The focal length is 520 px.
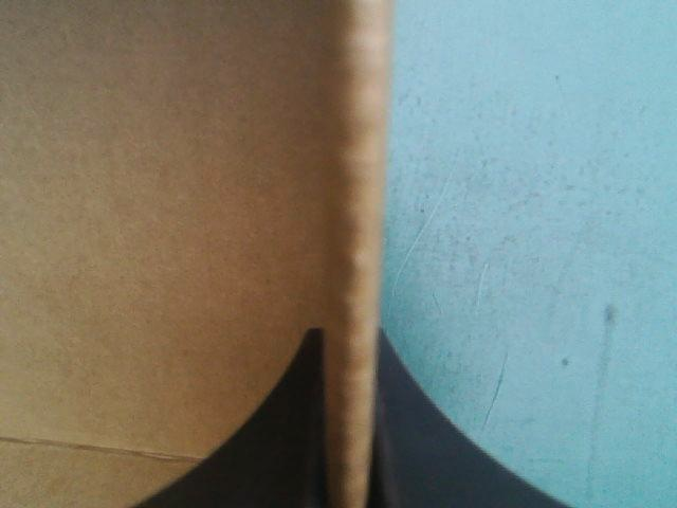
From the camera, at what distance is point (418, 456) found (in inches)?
2.79

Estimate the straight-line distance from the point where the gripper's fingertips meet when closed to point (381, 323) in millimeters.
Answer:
188

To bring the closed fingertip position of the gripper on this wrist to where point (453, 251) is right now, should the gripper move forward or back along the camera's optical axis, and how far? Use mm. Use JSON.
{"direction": "forward", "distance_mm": 189}

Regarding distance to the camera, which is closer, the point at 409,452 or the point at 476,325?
the point at 409,452

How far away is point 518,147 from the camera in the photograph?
1.051ft

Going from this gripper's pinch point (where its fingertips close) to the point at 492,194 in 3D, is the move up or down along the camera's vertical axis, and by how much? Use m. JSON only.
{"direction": "up", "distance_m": 0.053}

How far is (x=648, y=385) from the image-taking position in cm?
29.1

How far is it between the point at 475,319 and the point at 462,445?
0.238m

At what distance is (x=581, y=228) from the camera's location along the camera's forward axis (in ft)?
1.013

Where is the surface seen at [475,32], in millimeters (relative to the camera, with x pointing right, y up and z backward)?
(88, 126, -336)

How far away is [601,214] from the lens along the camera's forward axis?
0.310 metres

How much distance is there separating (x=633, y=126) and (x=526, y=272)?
0.111 m

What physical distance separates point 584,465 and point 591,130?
0.629 ft

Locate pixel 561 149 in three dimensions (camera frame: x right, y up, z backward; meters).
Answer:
(0.135, 0.048, -0.318)

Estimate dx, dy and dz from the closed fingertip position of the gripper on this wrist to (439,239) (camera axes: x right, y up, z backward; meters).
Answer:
(0.060, 0.026, -0.191)

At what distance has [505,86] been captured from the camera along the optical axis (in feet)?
1.077

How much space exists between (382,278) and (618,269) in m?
0.135

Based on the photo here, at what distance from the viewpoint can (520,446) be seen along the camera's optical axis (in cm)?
29.1

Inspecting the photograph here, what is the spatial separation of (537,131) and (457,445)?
28.3cm

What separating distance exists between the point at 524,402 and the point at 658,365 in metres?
0.077

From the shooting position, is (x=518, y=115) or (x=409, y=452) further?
(x=518, y=115)

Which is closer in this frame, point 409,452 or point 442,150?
point 409,452

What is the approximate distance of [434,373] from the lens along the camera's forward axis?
30.1 centimetres

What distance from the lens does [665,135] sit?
315mm

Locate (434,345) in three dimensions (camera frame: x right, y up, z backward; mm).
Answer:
(56, -67, -303)
